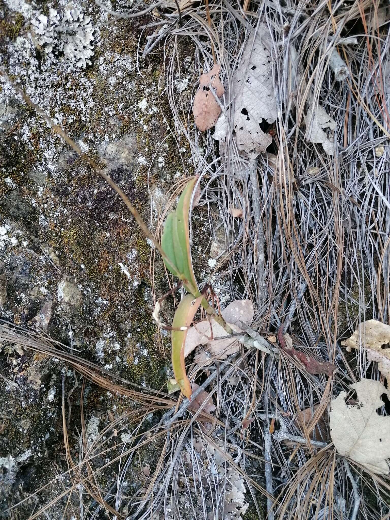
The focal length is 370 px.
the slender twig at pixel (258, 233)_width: 5 millimetres
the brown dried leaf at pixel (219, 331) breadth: 32 millimetres
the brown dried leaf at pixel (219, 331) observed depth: 279 millimetres
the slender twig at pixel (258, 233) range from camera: 277 millimetres
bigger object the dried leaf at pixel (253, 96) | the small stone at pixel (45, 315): The dried leaf
